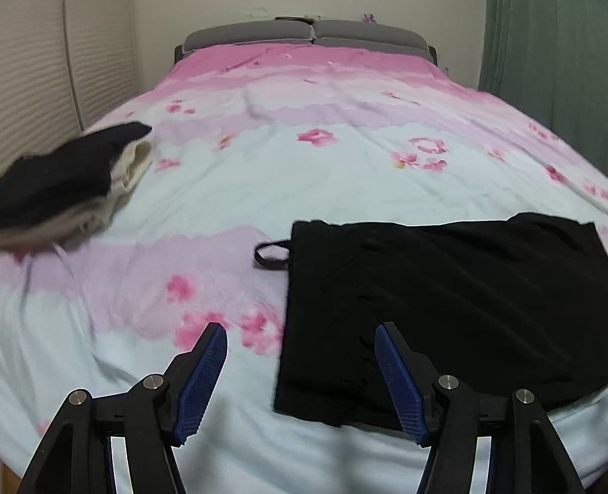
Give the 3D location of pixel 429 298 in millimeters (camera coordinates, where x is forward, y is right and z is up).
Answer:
(219, 107, -43)

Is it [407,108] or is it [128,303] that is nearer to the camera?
[128,303]

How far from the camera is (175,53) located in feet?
4.953

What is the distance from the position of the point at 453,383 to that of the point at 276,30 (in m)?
2.066

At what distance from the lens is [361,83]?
76.6cm

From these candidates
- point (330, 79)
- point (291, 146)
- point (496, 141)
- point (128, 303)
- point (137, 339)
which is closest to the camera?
point (137, 339)

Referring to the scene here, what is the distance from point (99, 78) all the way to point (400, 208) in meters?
1.933

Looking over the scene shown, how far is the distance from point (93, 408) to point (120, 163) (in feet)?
1.176

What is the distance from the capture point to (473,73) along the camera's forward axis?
1.852 meters

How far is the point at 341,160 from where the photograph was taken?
380mm

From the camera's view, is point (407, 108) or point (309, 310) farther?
point (407, 108)

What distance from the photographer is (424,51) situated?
1600 millimetres

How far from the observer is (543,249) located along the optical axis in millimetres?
272

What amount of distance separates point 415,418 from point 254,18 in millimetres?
2350

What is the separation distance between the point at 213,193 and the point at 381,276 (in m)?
0.230

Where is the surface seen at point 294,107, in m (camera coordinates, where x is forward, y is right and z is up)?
(0.549, -0.020, 0.297)

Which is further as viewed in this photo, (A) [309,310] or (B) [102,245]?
(B) [102,245]

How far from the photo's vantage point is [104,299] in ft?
0.726

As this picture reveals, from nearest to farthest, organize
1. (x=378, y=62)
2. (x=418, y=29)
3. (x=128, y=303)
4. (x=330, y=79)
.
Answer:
(x=128, y=303), (x=330, y=79), (x=378, y=62), (x=418, y=29)

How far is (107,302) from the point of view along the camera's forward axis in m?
0.219

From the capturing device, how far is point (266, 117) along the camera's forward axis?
0.509 metres

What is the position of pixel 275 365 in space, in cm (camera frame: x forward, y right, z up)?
(17.6, -1.9, -7.9)

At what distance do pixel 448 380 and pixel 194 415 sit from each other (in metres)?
0.080
